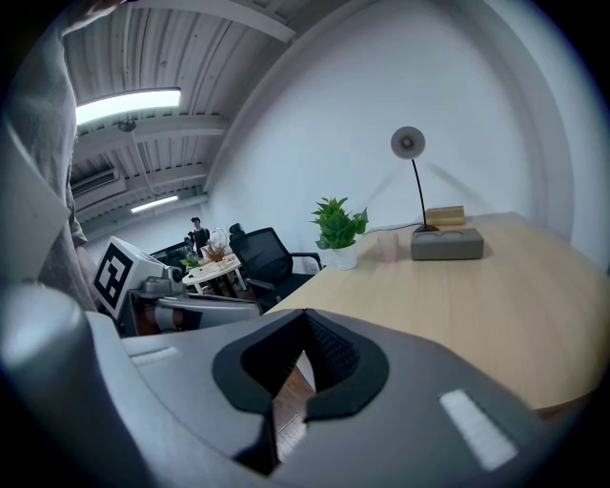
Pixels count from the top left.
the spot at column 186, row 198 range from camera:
357.0 cm
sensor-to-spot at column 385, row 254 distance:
46.7 cm
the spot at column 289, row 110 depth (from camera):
106.3 cm
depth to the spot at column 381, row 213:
91.4 cm
